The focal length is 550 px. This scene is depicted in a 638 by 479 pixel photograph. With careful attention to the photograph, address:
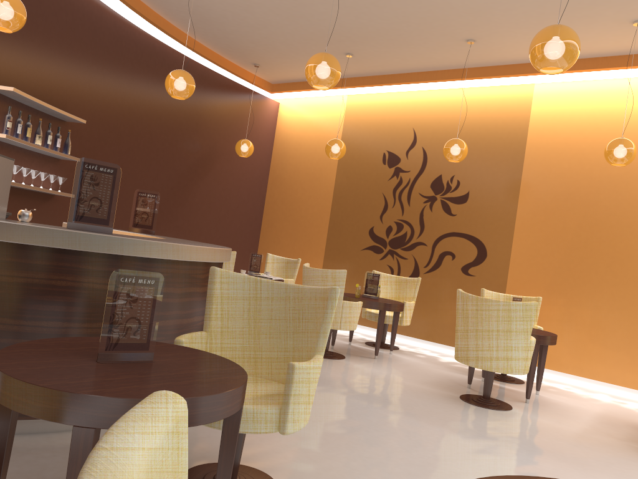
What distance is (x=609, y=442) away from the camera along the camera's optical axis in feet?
14.5

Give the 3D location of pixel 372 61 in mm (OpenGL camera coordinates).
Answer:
(780, 2575, -7998)

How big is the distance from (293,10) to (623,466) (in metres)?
5.72

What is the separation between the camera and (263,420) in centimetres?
243

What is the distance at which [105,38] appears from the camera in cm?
689

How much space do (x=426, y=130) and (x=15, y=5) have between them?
5851 mm

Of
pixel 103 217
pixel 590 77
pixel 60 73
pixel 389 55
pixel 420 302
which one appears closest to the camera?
pixel 103 217

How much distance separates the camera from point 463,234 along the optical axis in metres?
7.96

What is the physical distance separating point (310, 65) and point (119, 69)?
3862 millimetres

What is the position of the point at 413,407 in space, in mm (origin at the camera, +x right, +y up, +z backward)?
(789, -1404, -4618)

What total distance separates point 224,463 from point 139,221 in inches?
145

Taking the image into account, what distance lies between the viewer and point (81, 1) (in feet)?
21.0

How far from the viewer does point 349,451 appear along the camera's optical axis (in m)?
3.36

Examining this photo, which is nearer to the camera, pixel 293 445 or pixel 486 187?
pixel 293 445

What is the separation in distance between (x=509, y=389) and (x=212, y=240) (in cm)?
535

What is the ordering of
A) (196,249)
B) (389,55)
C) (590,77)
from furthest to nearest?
(389,55)
(590,77)
(196,249)

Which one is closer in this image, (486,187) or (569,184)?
(569,184)

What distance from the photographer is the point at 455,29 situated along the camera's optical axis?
21.4ft

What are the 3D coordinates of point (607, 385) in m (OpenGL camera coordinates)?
(3.54, -1.80, -6.79)

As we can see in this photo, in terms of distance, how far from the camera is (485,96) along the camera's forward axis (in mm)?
7981

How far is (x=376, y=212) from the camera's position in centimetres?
886

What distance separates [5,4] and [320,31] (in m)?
4.00

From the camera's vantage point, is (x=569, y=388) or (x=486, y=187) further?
(x=486, y=187)
